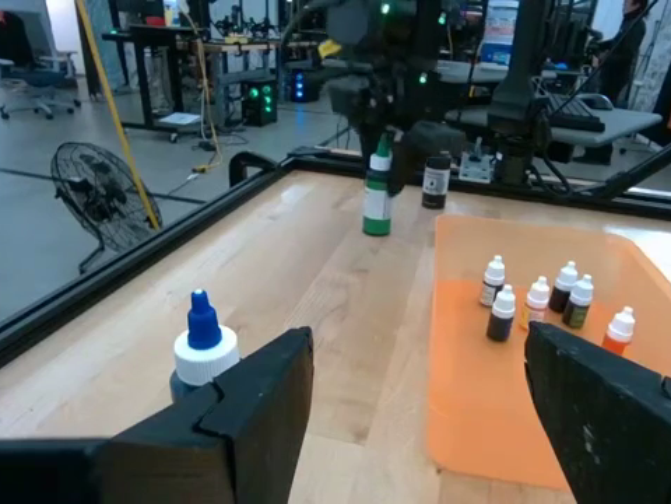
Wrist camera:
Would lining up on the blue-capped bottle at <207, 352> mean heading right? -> Nope
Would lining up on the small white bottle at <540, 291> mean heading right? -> Yep
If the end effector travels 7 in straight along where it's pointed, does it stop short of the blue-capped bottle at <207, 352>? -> Nope
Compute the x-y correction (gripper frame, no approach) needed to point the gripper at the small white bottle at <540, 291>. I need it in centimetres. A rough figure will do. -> right by 13 / down by 10
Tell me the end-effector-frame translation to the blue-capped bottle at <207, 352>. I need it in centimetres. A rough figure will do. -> left by 8 / down by 5 / forward by 7
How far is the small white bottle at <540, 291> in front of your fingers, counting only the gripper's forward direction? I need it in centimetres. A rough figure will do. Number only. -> 25
